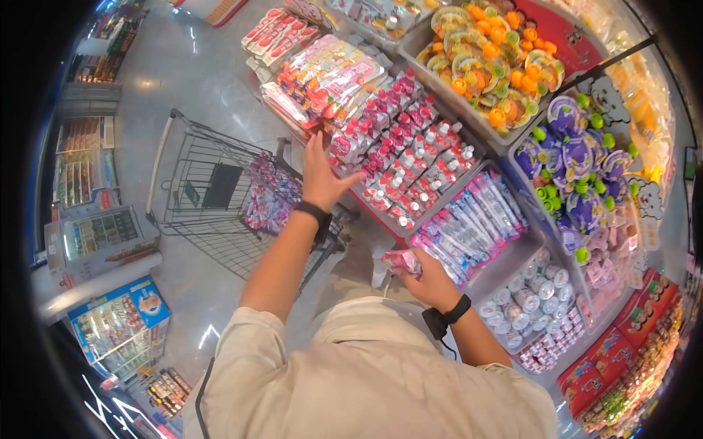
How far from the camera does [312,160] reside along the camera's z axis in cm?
43.1

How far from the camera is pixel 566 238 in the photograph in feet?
1.106

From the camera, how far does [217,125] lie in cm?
135.4

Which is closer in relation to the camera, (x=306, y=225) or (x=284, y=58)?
(x=306, y=225)

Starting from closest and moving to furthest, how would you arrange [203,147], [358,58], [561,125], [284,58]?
[561,125]
[358,58]
[284,58]
[203,147]

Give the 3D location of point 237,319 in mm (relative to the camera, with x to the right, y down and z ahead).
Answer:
(-188, 147, 260)

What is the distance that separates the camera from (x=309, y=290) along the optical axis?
146.5 centimetres

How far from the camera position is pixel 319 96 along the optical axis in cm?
47.6

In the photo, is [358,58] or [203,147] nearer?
[358,58]

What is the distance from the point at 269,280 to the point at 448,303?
32.3 cm

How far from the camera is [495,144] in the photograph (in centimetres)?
48.2

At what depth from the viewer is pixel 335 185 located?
0.442 m

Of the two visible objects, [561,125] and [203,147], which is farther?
[203,147]

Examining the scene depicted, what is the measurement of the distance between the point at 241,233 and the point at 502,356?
1.147 metres

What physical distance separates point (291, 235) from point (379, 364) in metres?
0.258

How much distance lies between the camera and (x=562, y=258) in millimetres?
470

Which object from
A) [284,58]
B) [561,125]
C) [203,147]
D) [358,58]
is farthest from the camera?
[203,147]

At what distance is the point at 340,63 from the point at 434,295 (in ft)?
1.854

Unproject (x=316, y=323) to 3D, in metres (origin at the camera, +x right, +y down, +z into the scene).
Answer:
(-0.143, 0.292, 0.567)

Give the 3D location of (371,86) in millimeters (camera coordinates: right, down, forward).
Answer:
(9, -322, 483)

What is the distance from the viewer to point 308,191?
1.417ft

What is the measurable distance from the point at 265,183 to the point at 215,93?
133.2 centimetres

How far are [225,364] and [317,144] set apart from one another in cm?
41.6
